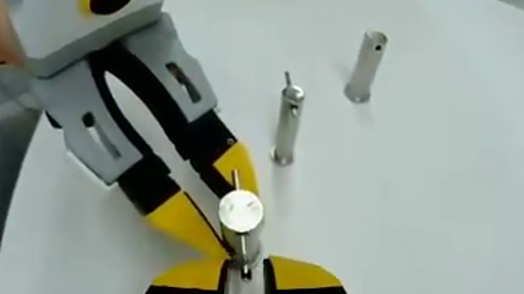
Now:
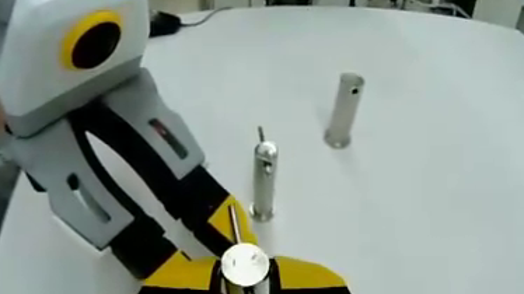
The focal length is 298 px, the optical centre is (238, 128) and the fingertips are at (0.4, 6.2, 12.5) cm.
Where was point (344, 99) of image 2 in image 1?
[367, 55]
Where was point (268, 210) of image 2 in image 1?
[289, 155]
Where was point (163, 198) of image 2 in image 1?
[174, 138]
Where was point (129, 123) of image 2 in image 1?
[147, 66]
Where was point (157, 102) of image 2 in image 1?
[176, 47]
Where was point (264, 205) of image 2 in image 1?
[285, 149]
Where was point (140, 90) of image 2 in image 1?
[160, 34]
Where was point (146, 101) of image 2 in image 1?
[165, 45]
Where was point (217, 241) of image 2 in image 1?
[220, 184]
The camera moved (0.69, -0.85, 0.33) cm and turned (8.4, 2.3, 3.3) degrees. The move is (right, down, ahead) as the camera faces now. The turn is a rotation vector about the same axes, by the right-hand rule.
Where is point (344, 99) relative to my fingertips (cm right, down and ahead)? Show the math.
Match in image 1: (367, 55)
Lens distortion: too large to triangulate
Depth by eye ≈ 21.9 cm
Right of the camera ≈ 8.2 cm
Down from the camera ≈ -2.2 cm
From the fingertips = (right, down, depth) - fingertips = (8.2, -2.2, 21.9) - (0.4, 6.2, 12.5) = (7.8, -8.4, 9.4) cm
Between the fingers? no
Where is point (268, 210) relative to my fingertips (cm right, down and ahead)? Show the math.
Match in image 1: (289, 155)
Lens distortion: too large to triangulate
Depth by eye ≈ 19.2 cm
Right of the camera ≈ 2.0 cm
Down from the camera ≈ 5.5 cm
From the fingertips = (right, down, depth) - fingertips = (2.0, 5.5, 19.2) - (0.4, 6.2, 12.5) = (1.6, -0.7, 6.7) cm
Between the fingers? no
